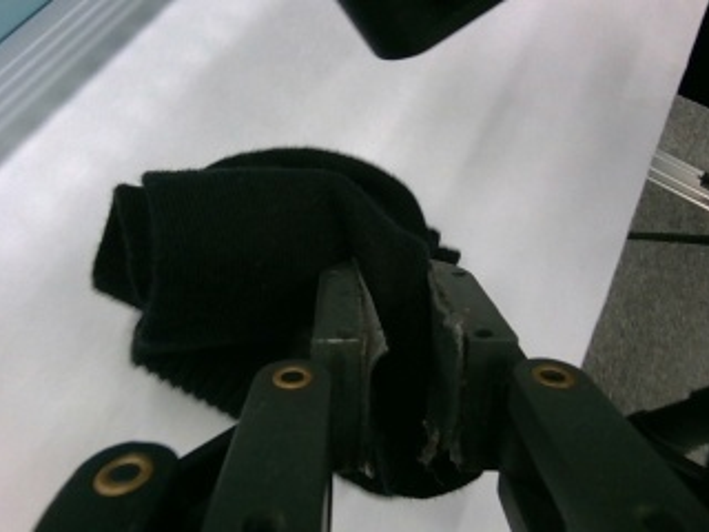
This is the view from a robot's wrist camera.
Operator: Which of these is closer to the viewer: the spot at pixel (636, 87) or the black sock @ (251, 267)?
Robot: The black sock @ (251, 267).
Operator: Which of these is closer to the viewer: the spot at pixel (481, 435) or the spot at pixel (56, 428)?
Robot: The spot at pixel (481, 435).
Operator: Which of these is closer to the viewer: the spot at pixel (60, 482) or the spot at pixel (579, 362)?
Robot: The spot at pixel (60, 482).
